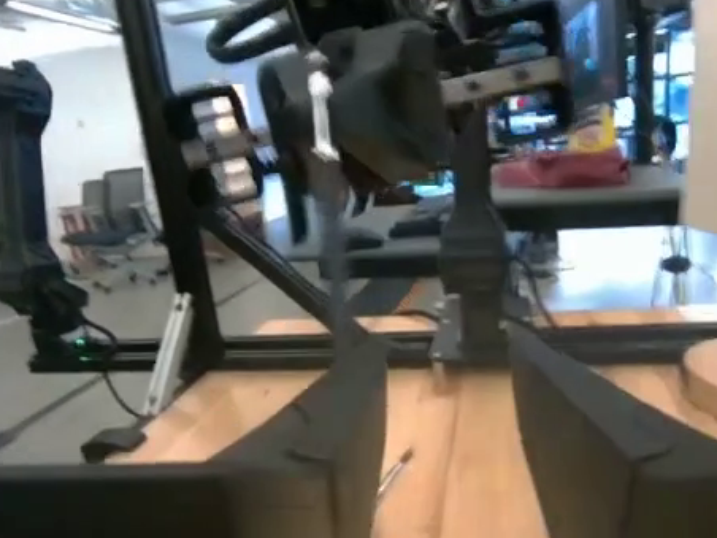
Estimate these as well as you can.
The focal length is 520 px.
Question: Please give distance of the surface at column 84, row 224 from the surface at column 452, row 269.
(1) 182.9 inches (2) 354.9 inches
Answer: (1)

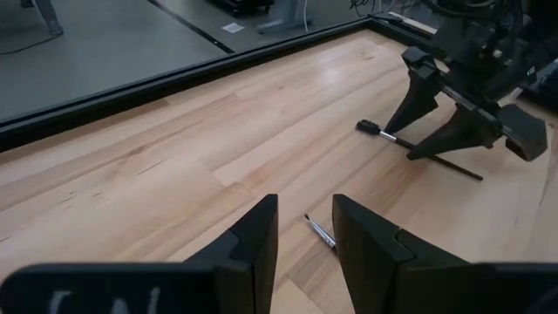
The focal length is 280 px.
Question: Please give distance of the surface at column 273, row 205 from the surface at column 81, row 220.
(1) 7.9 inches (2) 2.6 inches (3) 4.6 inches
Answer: (1)

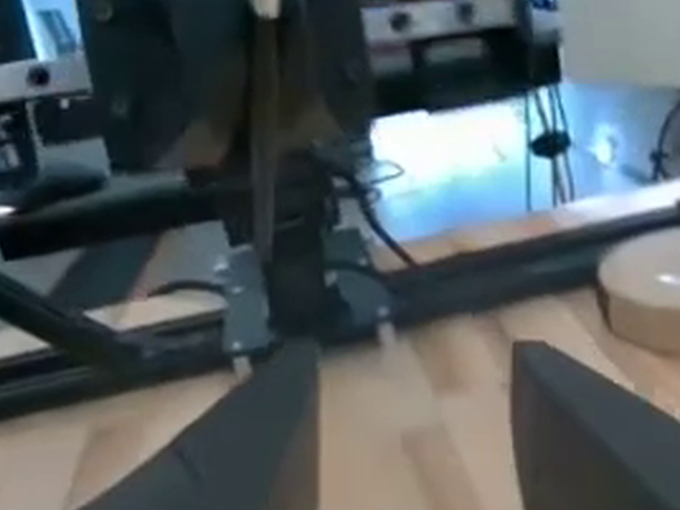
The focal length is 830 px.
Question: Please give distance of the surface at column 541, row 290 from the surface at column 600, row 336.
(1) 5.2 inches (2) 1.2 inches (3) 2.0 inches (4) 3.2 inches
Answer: (4)

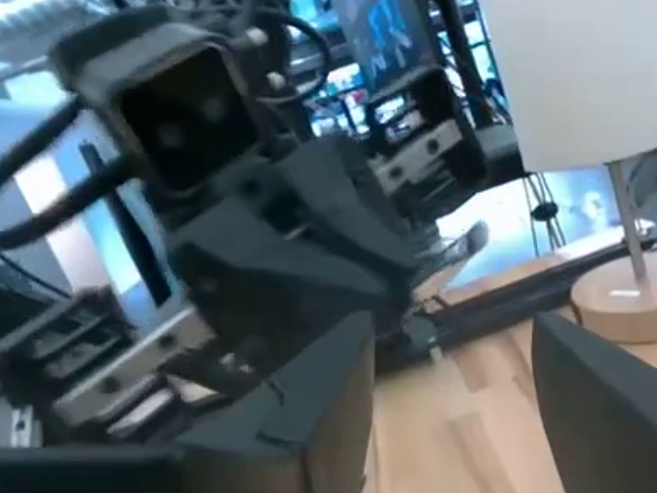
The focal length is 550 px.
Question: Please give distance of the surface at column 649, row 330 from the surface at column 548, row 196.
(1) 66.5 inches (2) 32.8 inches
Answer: (2)

